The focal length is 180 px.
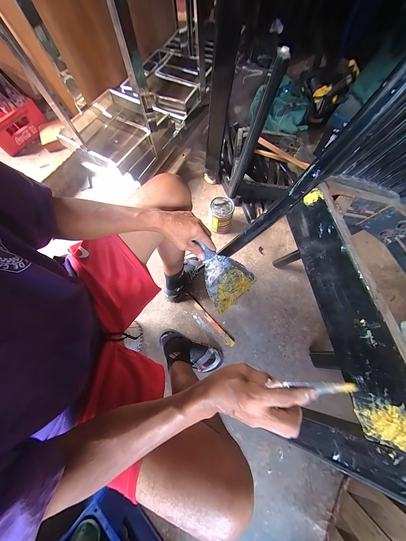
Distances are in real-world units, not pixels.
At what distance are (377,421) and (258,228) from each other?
1.028 ft

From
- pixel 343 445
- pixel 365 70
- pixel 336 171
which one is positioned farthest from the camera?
pixel 365 70

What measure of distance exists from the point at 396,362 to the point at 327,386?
7.1 centimetres

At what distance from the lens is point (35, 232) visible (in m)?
0.272

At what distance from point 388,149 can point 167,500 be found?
1.987 feet

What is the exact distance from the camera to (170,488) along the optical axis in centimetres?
24.1

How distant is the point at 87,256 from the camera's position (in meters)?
0.358

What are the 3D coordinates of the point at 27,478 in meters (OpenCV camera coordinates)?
(-0.169, 0.200, 0.170)

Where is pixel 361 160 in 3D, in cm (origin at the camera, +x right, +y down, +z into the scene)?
(25.5, -17.8, 28.6)

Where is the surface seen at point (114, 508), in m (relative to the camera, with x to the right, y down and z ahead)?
(-0.254, 0.681, 0.508)

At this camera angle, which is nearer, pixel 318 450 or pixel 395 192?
pixel 318 450

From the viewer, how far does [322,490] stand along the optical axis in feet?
1.762

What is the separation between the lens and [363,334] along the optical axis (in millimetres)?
205

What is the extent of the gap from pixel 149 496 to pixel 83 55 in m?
1.510

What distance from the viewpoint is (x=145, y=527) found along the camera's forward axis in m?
0.506

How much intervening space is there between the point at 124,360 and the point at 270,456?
0.585 meters

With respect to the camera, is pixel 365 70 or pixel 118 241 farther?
pixel 365 70

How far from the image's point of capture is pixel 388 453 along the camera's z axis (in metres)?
0.180

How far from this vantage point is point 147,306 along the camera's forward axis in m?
0.727

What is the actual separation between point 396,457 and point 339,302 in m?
0.155

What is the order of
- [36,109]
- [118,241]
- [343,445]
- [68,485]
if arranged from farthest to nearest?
[36,109] > [118,241] > [343,445] > [68,485]

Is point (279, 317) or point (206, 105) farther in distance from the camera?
point (206, 105)

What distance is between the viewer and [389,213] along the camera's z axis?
37.6 cm
